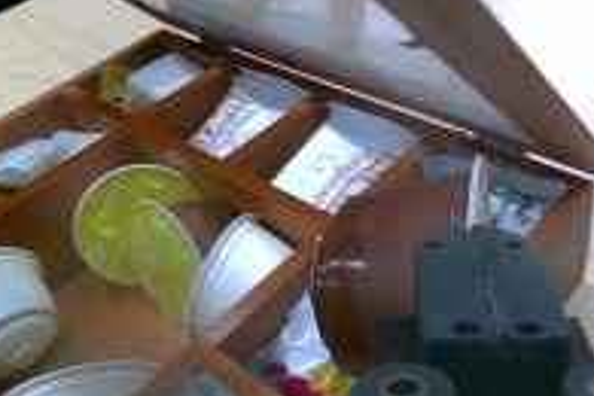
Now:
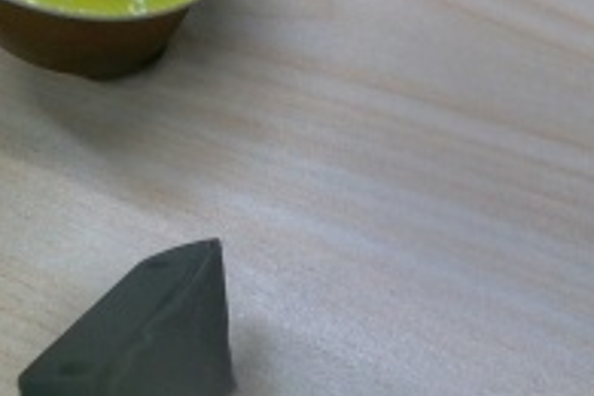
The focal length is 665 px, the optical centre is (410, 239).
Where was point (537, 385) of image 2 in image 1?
out of view
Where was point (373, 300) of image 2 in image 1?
out of view
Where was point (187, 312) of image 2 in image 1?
on the gripper
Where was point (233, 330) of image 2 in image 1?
out of view
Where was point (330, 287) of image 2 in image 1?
out of view
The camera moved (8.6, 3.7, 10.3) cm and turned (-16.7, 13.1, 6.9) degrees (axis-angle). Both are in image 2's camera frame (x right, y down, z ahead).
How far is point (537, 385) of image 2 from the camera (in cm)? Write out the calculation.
In image 1: out of view, so can't triangulate
Depth by eye ≈ 10.6 cm
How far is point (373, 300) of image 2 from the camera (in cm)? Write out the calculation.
In image 1: out of view, so can't triangulate
Depth by eye ≈ 11.3 cm
